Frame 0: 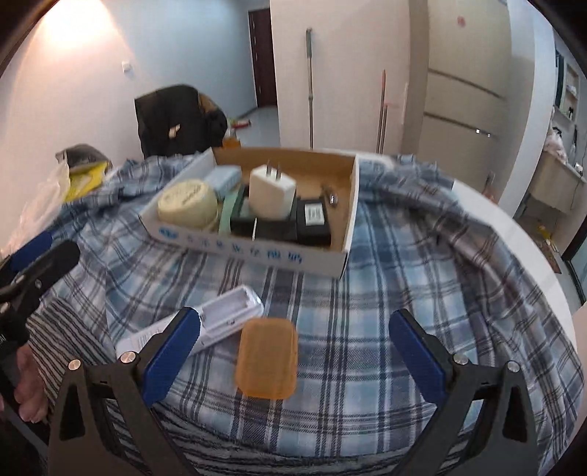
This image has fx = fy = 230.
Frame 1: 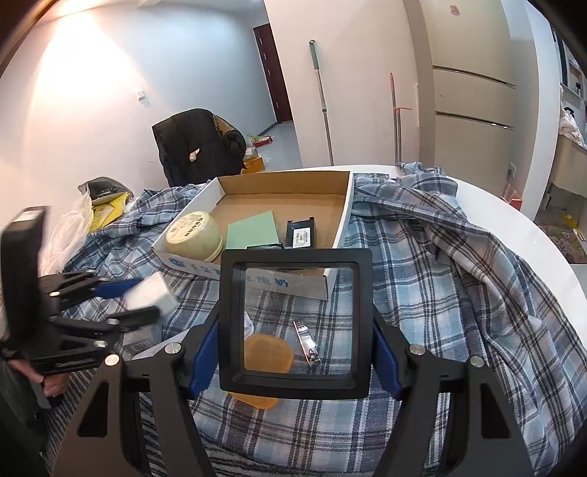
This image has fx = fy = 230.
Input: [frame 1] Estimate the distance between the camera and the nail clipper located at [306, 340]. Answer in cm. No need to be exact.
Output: 18 cm
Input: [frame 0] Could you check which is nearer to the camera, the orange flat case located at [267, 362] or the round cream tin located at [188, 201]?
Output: The orange flat case
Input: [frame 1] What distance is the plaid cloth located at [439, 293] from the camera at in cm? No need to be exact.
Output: 18 cm
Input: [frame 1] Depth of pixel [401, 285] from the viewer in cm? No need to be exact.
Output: 20 cm
